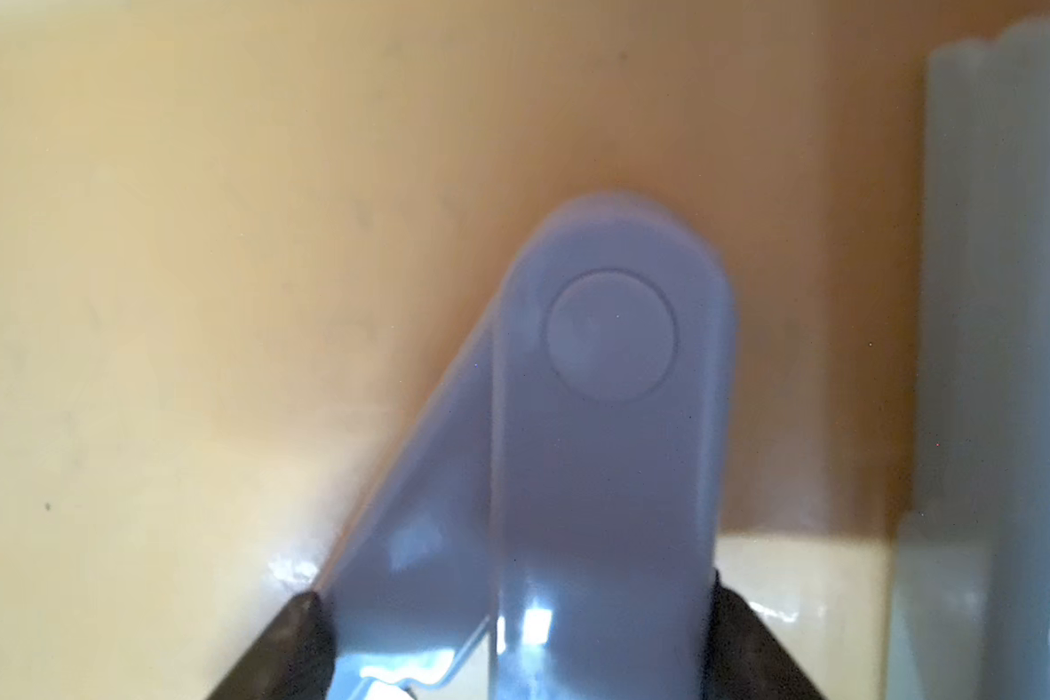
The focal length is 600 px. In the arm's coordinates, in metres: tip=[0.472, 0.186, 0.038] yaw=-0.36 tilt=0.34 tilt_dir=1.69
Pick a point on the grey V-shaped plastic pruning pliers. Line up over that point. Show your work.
Grey V-shaped plastic pruning pliers: pixel (605, 430)
Going straight down, the gripper lands at: (510, 617)
Error right in the picture ≈ 0.013 m
Error up in the picture ≈ 0.036 m
Picture right, in the arm's axes = (cos(yaw), sin(yaw)) = (cos(-0.36), sin(-0.36)) = (0.936, -0.352)
Picture up, in the arm's axes = (-sin(yaw), cos(yaw)) = (0.352, 0.936)
Move = error right × picture right + error up × picture up = 0.013 × (0.936, -0.352) + 0.036 × (0.352, 0.936) = (0.025, 0.029) m
Target = tip + move = (0.472, 0.186) + (0.025, 0.029) = (0.497, 0.215) m
Distance to move = √(0.025² + 0.029²) = 0.038 m
Already lined up (within 0.02 m)? 0.038 ≥ 0.02, so no
